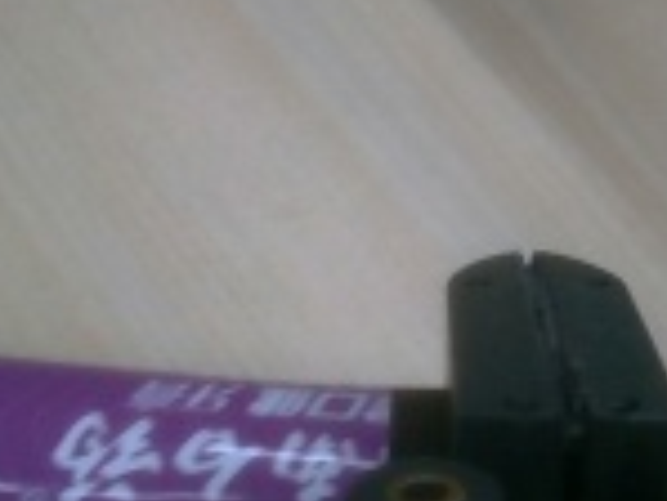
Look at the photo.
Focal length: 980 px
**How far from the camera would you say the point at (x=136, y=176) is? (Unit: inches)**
7.1

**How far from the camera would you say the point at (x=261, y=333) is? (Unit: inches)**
6.5

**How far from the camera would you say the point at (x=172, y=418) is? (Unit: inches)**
5.0

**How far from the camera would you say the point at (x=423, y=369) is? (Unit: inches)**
6.4

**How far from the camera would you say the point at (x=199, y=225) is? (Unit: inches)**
6.9

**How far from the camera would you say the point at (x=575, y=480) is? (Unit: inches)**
3.1

